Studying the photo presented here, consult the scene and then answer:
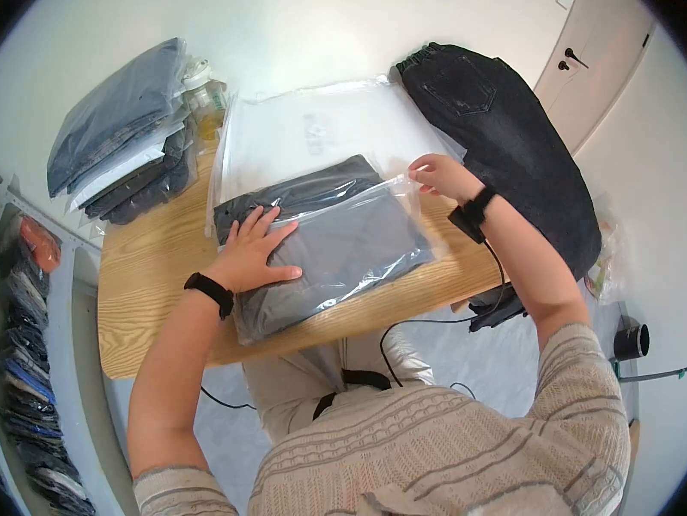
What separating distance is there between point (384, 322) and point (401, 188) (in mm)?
217

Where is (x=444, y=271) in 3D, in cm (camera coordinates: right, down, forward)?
(16.9, 2.2, 42.0)

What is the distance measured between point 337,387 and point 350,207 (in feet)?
1.574

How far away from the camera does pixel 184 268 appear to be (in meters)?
0.411

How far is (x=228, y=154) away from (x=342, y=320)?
42.2 cm

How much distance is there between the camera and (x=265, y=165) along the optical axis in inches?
19.51

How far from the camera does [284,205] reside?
1.392ft

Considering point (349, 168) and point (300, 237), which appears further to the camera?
point (349, 168)

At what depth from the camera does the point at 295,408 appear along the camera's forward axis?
50.4 centimetres

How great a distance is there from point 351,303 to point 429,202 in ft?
0.739

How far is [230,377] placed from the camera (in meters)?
1.021

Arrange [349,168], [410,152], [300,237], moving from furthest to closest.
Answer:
[410,152] → [349,168] → [300,237]

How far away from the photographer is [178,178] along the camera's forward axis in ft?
1.447

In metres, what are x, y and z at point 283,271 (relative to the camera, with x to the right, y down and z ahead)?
(-0.082, 0.019, 0.359)

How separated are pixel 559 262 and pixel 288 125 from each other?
0.581 meters

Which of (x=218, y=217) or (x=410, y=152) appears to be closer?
(x=218, y=217)

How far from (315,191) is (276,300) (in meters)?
0.190

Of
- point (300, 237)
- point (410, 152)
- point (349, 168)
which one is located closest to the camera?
point (300, 237)

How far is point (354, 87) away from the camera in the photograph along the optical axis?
0.600 metres

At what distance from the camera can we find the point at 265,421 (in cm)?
50.0

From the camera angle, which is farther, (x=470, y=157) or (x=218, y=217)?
(x=470, y=157)

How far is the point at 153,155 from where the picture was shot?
35.0 cm

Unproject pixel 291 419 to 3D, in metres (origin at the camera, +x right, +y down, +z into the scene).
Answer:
(-0.112, 0.348, 0.487)
